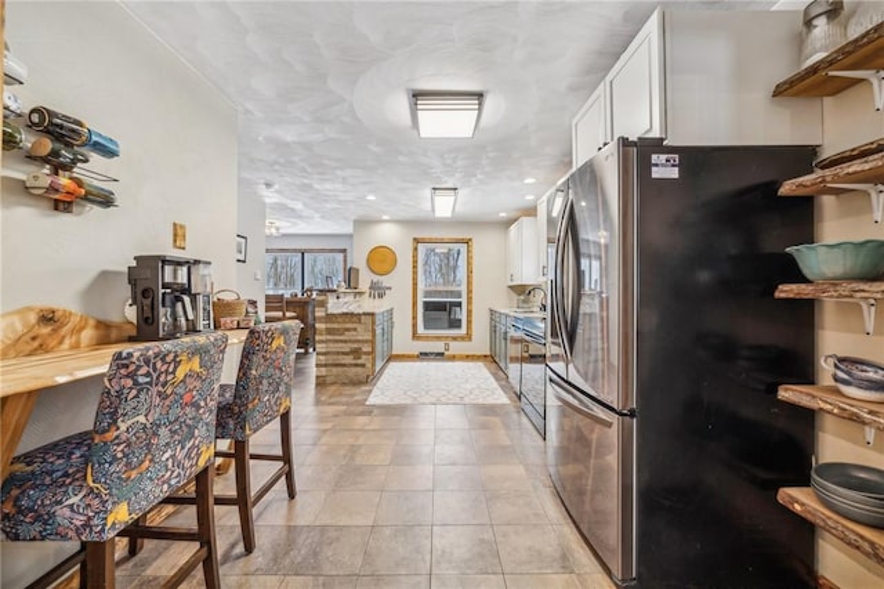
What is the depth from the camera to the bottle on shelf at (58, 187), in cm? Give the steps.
Edge pixels: (24, 182), (85, 192)
Real size parallel to the image plane ~ 22.5 cm
Size in pixels = sqrt((85 - 24)**2 + (192 - 182)**2) = 62 px
Focal length ~ 400 px
Depth = focal length * real size / size in pixels = 400 * 22.5 / 62 = 145.2 cm
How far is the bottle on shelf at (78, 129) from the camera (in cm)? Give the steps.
Edge pixels: (28, 112), (120, 153)
Real size parallel to the image plane ~ 38.3 cm
Size in pixels = sqrt((120 - 28)**2 + (153 - 112)**2) = 101 px
Depth = focal length * real size / size in pixels = 400 * 38.3 / 101 = 151.7 cm
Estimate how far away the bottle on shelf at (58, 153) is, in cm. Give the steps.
Edge pixels: (31, 142), (88, 162)
Real size parallel to the image plane ~ 22.6 cm
Size in pixels = sqrt((88 - 31)**2 + (162 - 142)**2) = 60 px
Depth = focal length * real size / size in pixels = 400 * 22.6 / 60 = 150.7 cm
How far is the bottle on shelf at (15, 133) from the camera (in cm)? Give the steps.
Edge pixels: (6, 119), (6, 151)
Real size parallel to the image plane ~ 10.6 cm
Size in pixels = 151 - 119 = 32 px
Depth = focal length * real size / size in pixels = 400 * 10.6 / 32 = 132.5 cm
